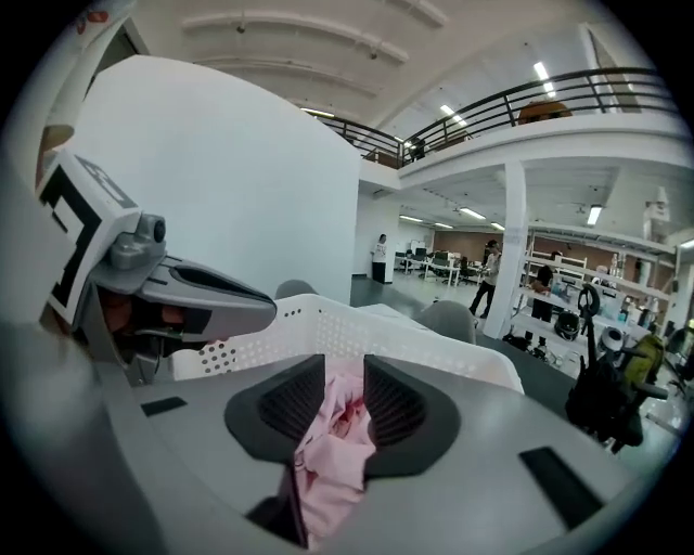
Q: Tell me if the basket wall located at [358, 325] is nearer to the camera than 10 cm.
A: no
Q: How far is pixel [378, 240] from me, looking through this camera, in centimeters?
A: In this image, the depth of pixel [378, 240] is roughly 479 cm.
